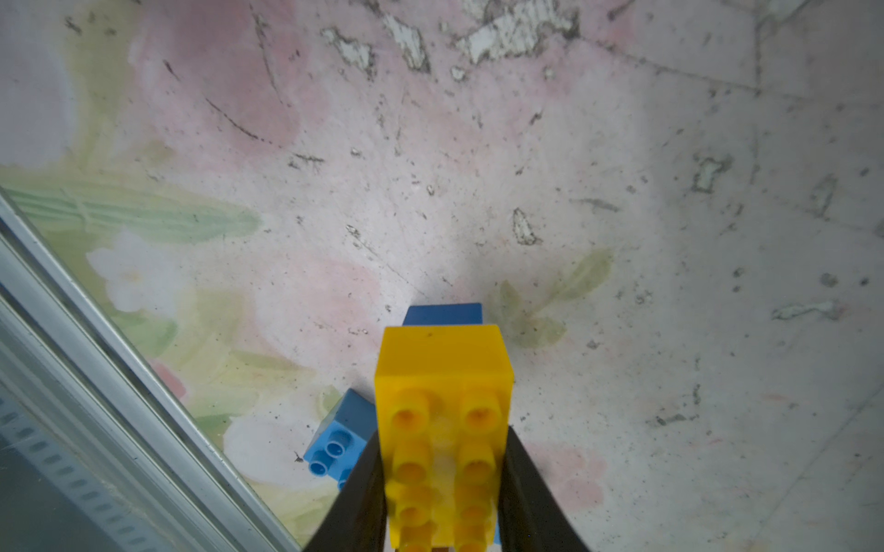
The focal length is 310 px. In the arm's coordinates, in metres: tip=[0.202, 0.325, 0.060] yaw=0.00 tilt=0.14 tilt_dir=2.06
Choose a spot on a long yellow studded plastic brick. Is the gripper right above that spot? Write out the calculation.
Long yellow studded plastic brick: at (442, 364)
Where the gripper would land: (439, 447)
Gap right in the image ~ 0.001 m
Gap up in the image ~ 0.035 m
Image right, in the arm's axes = (cos(yaw), sin(yaw)) = (cos(0.00), sin(0.00)) = (1.000, 0.000)
Image up, in the arm's axes = (-sin(yaw), cos(yaw)) = (0.000, 1.000)
Move = gap right * image right + gap up * image up = 0.001 * (1.000, 0.000) + 0.035 * (0.000, 1.000) = (0.001, 0.035) m
New position = tip + move = (0.202, 0.325) + (0.001, 0.035) = (0.203, 0.360) m
Distance to move = sqrt(0.001**2 + 0.035**2) = 0.035 m
Lined up (within 0.02 m)? 0.035 >= 0.02, so no
